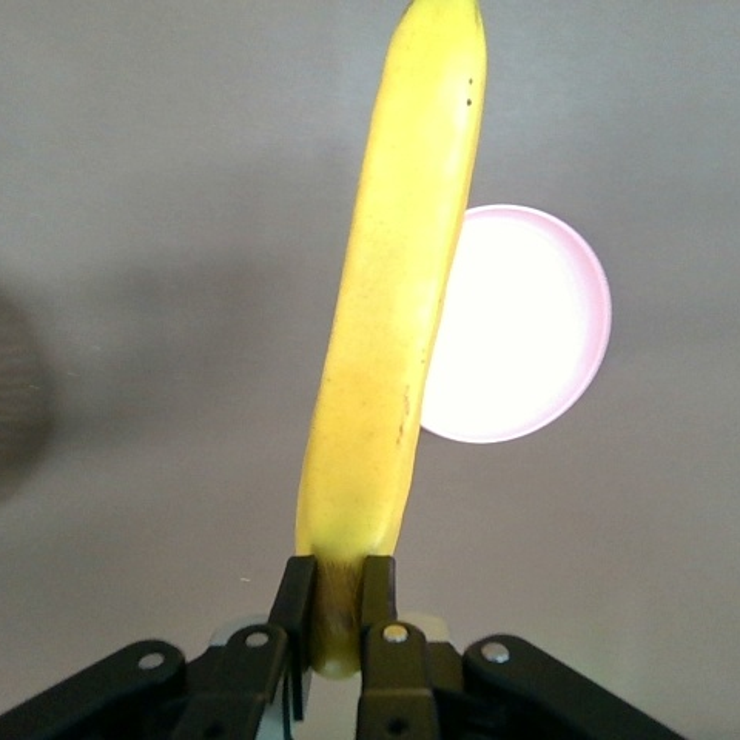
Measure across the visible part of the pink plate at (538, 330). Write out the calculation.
True span ≈ 19.2 cm
Edge pixels: (500, 441), (547, 214)
Apparent span = √((547 - 500)² + (441 - 214)²) = 232 px
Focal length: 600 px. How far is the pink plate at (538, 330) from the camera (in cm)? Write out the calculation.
Distance from the camera = focal length · true span / apparent span = 600 · 19.2 / 232 = 49.7 cm
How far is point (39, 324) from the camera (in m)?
0.45
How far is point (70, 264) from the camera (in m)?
0.44
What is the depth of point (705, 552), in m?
0.60
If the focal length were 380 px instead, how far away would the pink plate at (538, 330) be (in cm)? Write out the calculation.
Distance from the camera = focal length · true span / apparent span = 380 · 19.2 / 232 = 31.4 cm
